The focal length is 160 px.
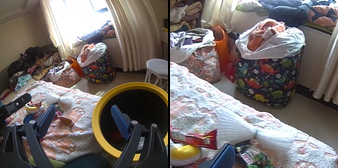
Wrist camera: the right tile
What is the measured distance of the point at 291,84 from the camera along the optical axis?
46.98 inches

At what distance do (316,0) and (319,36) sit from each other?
0.427m

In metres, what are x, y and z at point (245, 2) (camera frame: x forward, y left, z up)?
(1.526, 0.137, 0.849)

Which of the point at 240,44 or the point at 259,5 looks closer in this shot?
the point at 240,44

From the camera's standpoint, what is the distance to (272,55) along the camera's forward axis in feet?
3.350

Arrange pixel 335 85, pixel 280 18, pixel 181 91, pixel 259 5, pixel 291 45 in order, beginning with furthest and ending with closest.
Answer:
1. pixel 259 5
2. pixel 280 18
3. pixel 335 85
4. pixel 291 45
5. pixel 181 91

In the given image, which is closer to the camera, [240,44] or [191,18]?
[240,44]

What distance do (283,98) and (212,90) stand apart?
0.873 m

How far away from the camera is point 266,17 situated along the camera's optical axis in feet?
4.798

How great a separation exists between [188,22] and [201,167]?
1.740 meters

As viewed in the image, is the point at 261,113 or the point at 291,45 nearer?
the point at 261,113

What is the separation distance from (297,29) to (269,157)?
1081 millimetres

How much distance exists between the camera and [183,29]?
1462mm

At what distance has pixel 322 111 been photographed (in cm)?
129.3

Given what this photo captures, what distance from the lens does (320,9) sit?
3.950 ft

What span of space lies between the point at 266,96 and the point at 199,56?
0.626m

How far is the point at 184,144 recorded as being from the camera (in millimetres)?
195

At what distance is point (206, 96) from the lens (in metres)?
0.358

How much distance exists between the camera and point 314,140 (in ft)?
1.037

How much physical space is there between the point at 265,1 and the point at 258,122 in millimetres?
1500

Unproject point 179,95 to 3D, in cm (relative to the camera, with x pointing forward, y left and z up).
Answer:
(34.7, 17.8, -2.0)

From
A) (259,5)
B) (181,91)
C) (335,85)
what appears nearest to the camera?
(181,91)

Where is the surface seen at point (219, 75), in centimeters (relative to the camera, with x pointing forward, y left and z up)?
(148.6, 33.1, 8.8)
